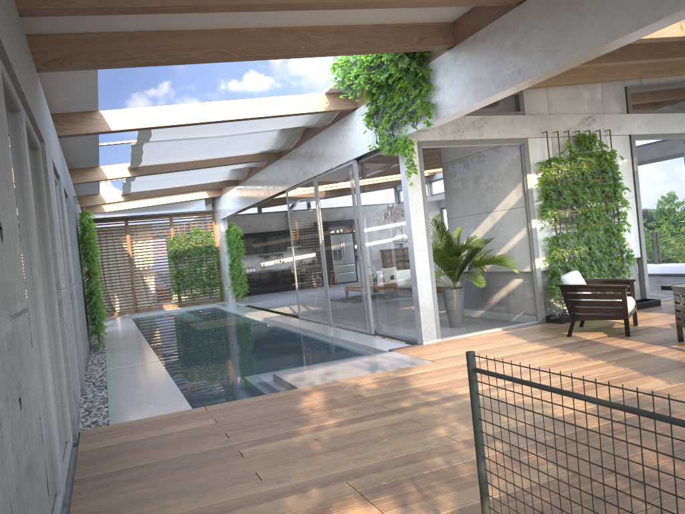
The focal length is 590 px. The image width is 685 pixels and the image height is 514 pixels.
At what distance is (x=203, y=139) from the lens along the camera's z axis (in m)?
10.4

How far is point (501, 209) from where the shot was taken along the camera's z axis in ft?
27.3

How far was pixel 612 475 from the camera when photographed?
317 centimetres

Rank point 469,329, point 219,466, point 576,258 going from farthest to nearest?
point 576,258 → point 469,329 → point 219,466

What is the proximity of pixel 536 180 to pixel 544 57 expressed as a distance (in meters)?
3.55

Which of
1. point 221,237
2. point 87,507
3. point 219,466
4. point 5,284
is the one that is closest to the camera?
point 5,284

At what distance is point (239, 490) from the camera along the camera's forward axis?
349 centimetres

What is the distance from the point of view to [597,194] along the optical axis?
8.74 m

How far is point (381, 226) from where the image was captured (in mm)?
8712

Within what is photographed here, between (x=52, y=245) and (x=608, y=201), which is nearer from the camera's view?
(x=52, y=245)

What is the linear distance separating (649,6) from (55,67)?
464 cm

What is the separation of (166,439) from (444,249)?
179 inches

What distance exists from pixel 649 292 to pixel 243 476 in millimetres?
7881

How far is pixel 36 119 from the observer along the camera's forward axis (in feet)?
14.0

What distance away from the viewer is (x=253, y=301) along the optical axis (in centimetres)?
1883

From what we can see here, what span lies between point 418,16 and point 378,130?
1883mm

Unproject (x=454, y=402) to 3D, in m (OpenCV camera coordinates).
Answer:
(0.92, 1.20, 4.87)

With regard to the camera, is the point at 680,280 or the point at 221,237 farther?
the point at 221,237

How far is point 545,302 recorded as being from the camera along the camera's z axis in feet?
28.3

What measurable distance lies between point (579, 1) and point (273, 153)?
8.65 m

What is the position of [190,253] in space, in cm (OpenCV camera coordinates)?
(-503, -12, 1971)

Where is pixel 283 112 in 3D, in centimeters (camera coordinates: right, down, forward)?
(-84, -205, 843)

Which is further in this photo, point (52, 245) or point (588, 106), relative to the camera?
point (588, 106)
